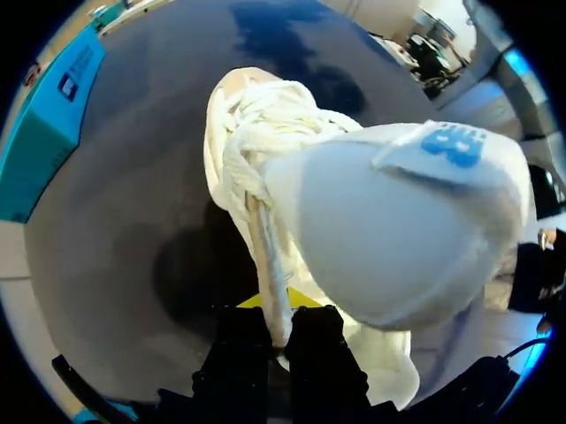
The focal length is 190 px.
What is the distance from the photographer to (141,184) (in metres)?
0.154

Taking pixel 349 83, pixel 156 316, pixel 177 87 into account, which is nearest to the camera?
pixel 156 316

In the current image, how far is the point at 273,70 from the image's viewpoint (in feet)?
0.630

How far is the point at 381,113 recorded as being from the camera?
209 millimetres

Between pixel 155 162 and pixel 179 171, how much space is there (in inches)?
1.37

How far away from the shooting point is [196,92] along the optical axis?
17.4cm

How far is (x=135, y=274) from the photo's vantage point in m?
0.142

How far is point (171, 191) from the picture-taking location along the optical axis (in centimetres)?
15.8

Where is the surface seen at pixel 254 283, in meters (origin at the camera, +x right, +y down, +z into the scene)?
(-0.024, 0.061, 0.160)

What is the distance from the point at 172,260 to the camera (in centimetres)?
15.1

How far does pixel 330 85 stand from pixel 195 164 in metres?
0.200

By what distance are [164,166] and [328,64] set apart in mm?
266

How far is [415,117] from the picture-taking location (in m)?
0.223

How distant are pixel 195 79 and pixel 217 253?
22.1 centimetres

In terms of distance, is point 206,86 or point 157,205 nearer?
point 157,205

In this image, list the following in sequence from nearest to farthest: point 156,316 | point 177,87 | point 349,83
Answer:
point 156,316 → point 177,87 → point 349,83

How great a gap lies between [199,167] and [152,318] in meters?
0.165

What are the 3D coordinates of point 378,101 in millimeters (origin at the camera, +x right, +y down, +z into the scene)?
(144, -172, 212)

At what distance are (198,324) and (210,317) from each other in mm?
16

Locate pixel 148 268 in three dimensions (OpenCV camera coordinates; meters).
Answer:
(-0.131, 0.051, 0.146)

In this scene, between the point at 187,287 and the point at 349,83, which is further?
the point at 349,83

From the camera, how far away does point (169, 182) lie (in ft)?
0.522
